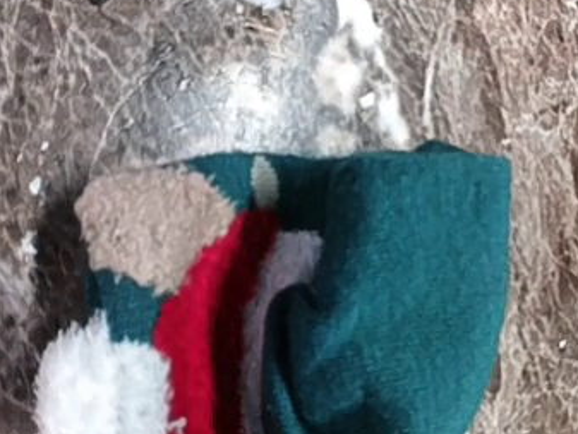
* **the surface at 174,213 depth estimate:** 7.9cm
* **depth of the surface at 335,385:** 7.7cm
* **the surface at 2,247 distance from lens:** 8.0cm
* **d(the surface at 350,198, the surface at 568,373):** 9.9cm
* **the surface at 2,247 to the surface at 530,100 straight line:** 11.6cm
